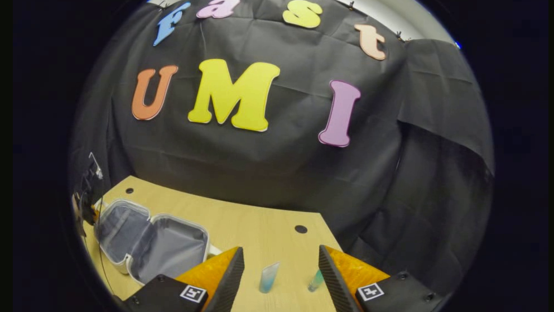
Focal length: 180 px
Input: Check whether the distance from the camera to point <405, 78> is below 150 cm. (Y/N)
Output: Y.
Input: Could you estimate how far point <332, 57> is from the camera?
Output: It's 72.5 cm away.
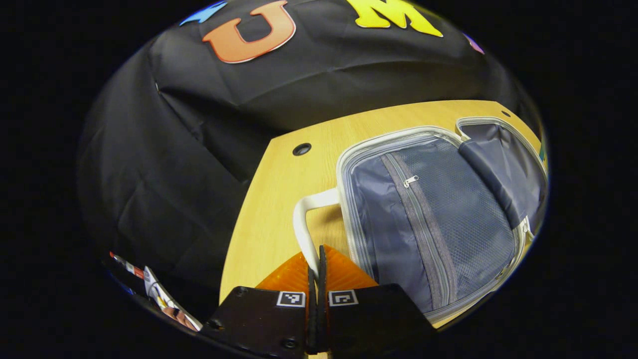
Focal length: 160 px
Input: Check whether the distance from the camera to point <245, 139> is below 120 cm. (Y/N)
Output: Y.
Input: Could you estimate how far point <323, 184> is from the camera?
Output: It's 25.8 cm away.
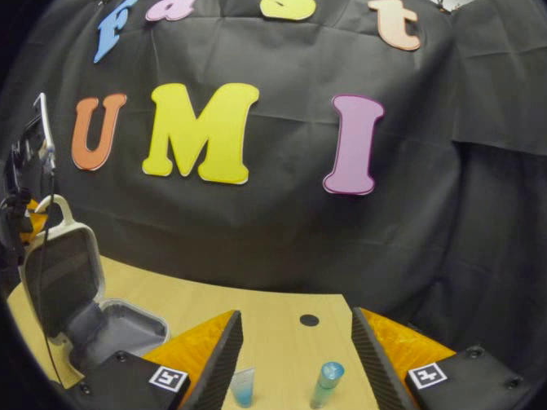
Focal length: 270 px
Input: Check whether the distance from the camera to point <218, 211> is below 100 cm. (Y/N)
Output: Y.
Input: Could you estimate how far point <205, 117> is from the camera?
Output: It's 76.2 cm away.
